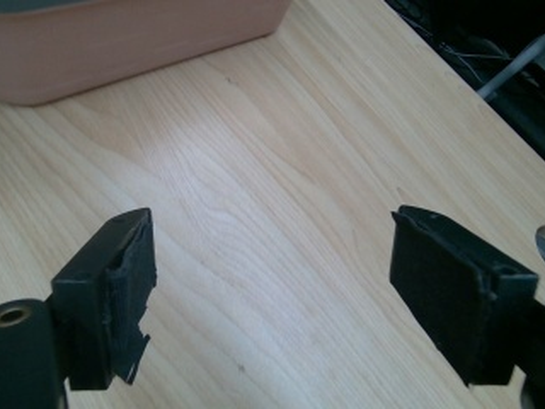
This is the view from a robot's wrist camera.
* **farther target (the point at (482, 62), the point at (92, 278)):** point at (482, 62)
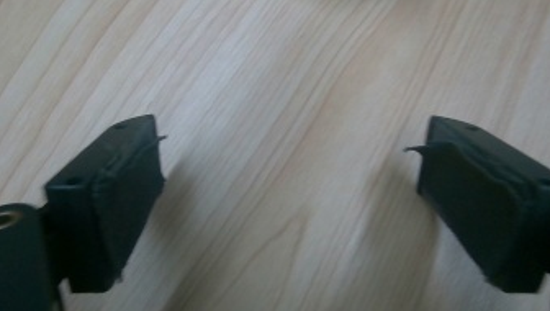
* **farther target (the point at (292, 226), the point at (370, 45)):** point at (370, 45)
